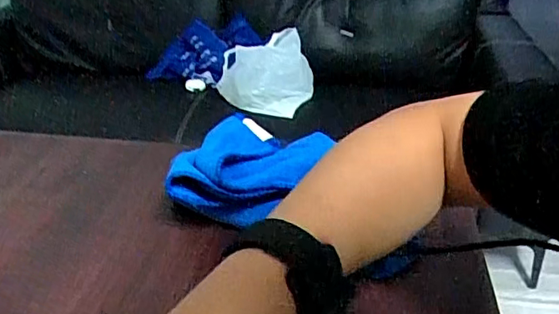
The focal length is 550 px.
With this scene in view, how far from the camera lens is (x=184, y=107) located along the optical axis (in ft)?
6.55

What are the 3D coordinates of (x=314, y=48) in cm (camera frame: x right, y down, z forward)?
(13.8, -43.4, 220.6)

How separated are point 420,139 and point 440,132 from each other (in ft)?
0.04

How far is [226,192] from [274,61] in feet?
4.36

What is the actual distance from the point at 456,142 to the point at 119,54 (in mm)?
1965

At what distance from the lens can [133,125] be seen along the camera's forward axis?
2.38 meters

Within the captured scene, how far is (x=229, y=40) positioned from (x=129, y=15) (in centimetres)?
40.1

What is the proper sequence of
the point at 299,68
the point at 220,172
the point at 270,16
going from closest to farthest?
1. the point at 220,172
2. the point at 299,68
3. the point at 270,16

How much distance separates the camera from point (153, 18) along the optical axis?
6.970ft

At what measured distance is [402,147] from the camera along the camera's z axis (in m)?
0.33

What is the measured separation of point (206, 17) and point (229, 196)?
73.25 inches

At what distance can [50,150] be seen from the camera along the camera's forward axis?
0.66m

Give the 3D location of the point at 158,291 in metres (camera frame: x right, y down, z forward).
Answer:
(-0.092, 0.103, 0.421)

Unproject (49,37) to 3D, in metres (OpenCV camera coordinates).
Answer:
(-0.935, -0.483, 2.249)

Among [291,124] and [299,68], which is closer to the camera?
[291,124]

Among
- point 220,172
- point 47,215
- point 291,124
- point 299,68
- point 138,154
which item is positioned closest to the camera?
point 220,172

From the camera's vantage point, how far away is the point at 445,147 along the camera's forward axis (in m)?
0.34

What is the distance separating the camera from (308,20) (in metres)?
2.10

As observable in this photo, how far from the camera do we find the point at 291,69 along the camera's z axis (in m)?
1.83

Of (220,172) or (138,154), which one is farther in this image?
(138,154)

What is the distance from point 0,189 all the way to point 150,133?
1.74m

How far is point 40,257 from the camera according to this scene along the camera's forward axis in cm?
47.8

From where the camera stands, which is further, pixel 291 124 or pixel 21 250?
pixel 291 124
